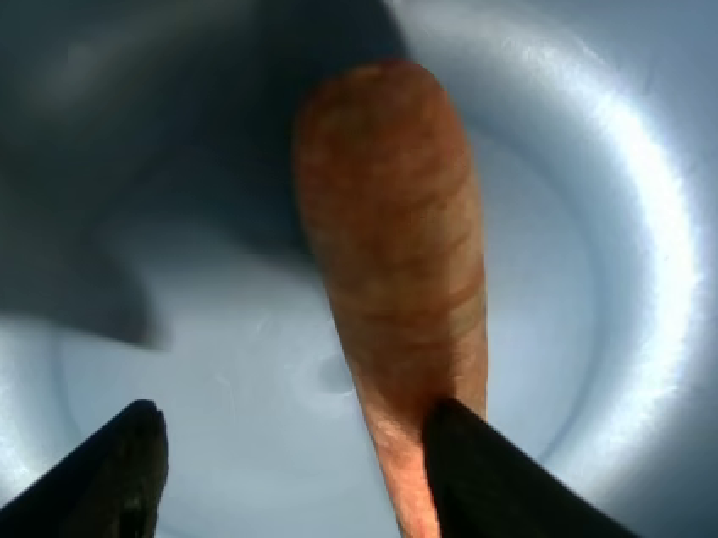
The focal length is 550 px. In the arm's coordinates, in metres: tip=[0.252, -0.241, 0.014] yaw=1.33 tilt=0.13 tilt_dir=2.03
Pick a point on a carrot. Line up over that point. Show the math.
Carrot: pixel (388, 192)
Where the gripper would land: (275, 373)
Offset right in the picture ~ 0.014 m
Offset up in the picture ~ 0.045 m
Picture right, in the arm's axes = (cos(yaw), sin(yaw)) = (cos(1.33), sin(1.33)) = (0.238, 0.971)
Picture up, in the arm's axes = (-sin(yaw), cos(yaw)) = (-0.971, 0.238)
Move = offset right * picture right + offset up * picture up = 0.014 * (0.238, 0.971) + 0.045 * (-0.971, 0.238) = (-0.040, 0.024) m
New position = tip + move = (0.252, -0.241) + (-0.040, 0.024) = (0.212, -0.217) m
Distance to move = sqrt((-0.040)**2 + 0.024**2) = 0.047 m
Lined up already (within 0.02 m)? 0.047 >= 0.02, so no
